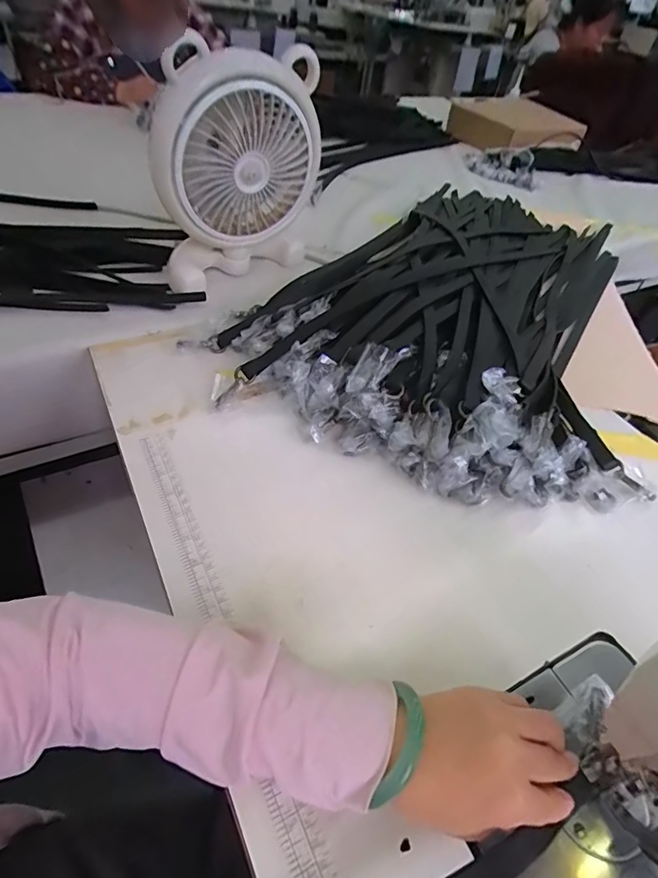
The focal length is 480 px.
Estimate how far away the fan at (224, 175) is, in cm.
62.8
